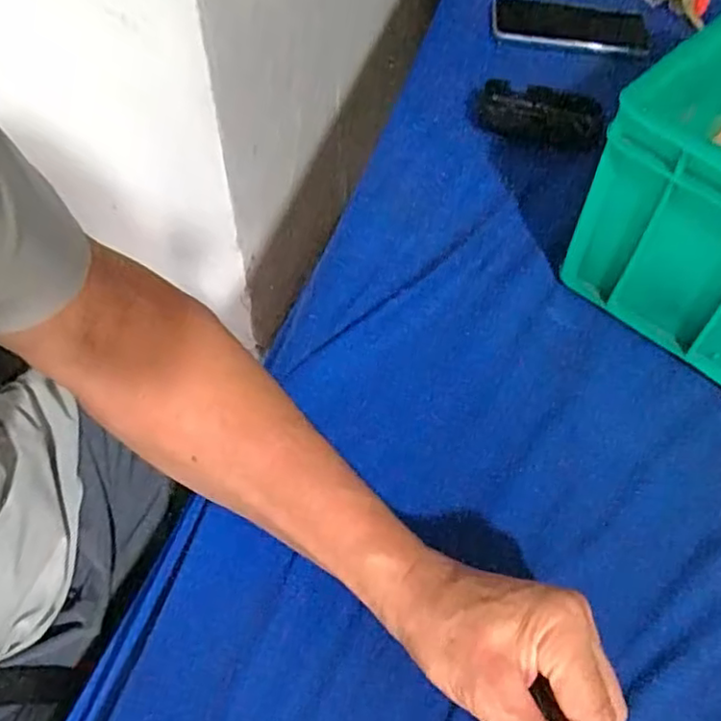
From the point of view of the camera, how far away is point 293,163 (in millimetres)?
1271

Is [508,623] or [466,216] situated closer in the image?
[508,623]

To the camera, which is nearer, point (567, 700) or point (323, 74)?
point (567, 700)

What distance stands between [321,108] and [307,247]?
0.270 m

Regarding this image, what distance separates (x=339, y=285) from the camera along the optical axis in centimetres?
50.0

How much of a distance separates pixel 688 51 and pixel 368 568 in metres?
0.391

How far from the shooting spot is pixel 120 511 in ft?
1.612

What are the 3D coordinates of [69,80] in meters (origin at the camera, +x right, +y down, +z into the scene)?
(-0.352, -0.331, 0.871)

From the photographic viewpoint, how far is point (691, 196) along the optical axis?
0.389m

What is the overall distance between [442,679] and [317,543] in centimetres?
9.3

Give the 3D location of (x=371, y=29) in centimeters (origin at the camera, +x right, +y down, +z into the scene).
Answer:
(2.3, -49.8, 108.1)

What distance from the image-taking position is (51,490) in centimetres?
43.9

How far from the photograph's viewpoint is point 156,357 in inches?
13.54

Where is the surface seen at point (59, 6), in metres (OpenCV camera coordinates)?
(-0.337, -0.388, 0.817)

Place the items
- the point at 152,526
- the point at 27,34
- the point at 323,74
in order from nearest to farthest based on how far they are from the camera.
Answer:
the point at 152,526 < the point at 27,34 < the point at 323,74

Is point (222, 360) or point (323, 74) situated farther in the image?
point (323, 74)

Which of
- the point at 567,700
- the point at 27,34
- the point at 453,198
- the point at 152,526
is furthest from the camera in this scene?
the point at 27,34

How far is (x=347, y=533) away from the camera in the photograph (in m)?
0.316

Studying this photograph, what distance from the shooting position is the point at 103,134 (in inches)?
36.15

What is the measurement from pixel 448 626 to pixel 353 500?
8.1 cm

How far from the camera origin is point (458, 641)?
271mm

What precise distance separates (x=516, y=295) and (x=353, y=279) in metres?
0.124

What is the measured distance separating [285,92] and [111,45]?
1.302ft
